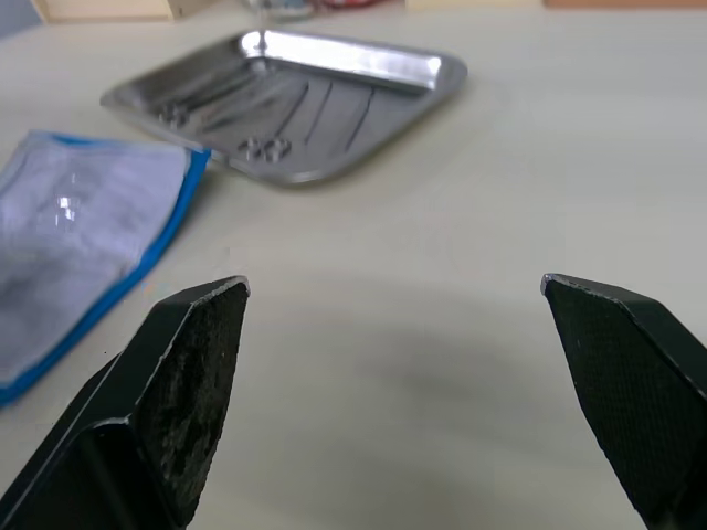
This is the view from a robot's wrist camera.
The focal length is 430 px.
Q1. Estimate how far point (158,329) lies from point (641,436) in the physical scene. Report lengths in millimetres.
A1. 78 millimetres

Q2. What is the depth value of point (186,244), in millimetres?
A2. 263 millimetres

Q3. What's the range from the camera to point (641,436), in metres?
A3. 0.068 metres

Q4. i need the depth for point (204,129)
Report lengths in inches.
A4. 15.0 inches

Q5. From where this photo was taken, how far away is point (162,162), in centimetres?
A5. 27.8 centimetres

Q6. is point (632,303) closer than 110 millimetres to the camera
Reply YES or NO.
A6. YES

